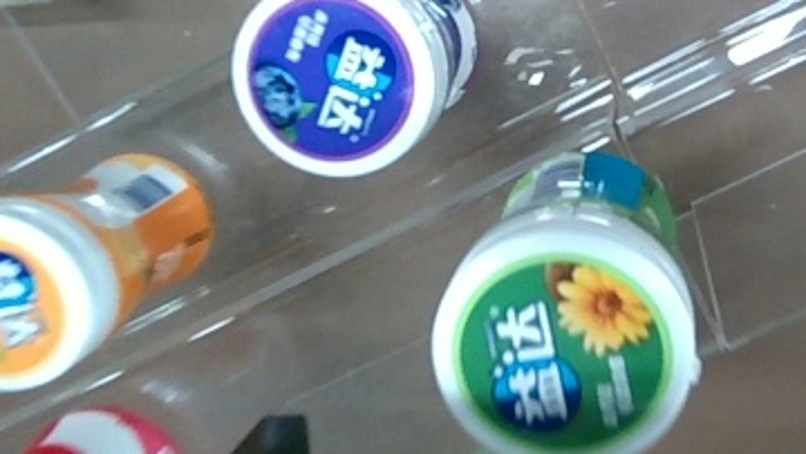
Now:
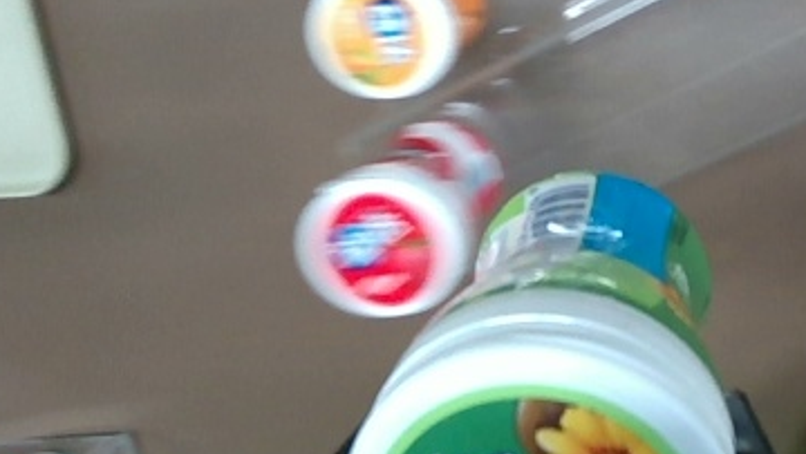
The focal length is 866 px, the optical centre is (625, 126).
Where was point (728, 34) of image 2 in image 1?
hidden
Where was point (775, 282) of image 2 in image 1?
out of view
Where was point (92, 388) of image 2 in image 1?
out of view
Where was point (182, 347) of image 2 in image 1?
out of view
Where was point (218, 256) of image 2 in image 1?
out of view
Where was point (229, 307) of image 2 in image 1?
out of view
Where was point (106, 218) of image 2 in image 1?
out of view
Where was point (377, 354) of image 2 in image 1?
out of view
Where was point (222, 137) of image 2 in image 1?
out of view
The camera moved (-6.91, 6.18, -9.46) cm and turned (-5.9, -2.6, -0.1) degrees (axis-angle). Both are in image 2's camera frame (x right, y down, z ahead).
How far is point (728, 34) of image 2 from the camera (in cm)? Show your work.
Match in image 1: hidden, so can't triangulate
Depth ≈ 51.4 cm
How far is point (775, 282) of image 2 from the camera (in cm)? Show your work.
Match in image 1: out of view, so can't triangulate
Depth ≈ 55.7 cm
